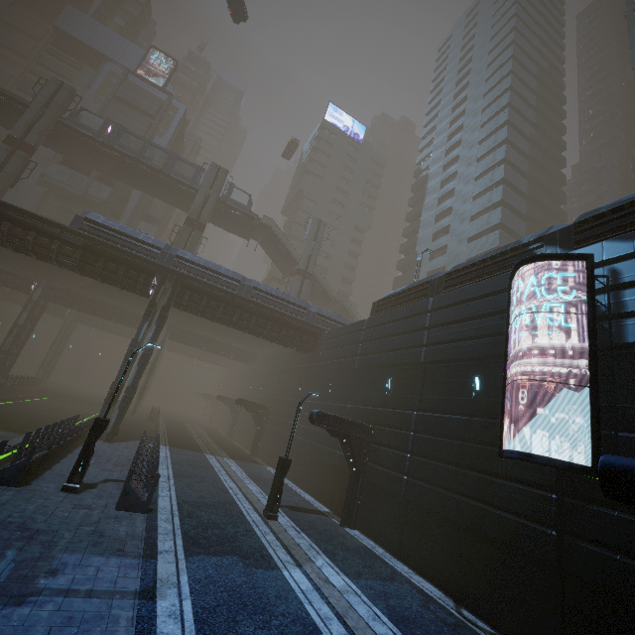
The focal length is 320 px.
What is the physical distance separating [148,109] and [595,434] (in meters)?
64.0

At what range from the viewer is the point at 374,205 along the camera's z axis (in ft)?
224

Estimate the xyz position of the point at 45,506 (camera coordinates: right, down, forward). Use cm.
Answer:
(-815, 566, 950)

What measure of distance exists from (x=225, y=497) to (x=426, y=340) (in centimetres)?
1238

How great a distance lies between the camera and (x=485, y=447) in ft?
36.8

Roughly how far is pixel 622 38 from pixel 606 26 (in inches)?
189

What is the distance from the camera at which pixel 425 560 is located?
11945 millimetres

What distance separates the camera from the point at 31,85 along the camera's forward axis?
154 feet

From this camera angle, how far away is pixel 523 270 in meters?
12.4

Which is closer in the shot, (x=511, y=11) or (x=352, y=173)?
(x=511, y=11)

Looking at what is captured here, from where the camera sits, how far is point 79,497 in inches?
425

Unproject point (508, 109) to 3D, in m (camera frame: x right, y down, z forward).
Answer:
(23.22, -25.27, 38.59)

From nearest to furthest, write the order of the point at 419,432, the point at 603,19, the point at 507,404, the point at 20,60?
the point at 507,404, the point at 419,432, the point at 20,60, the point at 603,19

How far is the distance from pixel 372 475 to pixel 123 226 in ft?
75.4

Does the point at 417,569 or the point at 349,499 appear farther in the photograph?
the point at 349,499

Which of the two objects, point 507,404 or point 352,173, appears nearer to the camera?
point 507,404

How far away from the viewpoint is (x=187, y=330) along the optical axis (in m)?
41.8

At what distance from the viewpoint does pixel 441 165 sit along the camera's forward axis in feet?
156

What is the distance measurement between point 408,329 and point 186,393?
2781 inches

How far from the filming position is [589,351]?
9070mm

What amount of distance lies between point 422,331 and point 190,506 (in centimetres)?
1306

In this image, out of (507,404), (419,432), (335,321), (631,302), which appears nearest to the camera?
(631,302)

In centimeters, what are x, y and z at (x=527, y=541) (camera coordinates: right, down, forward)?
(604, 644, 914)
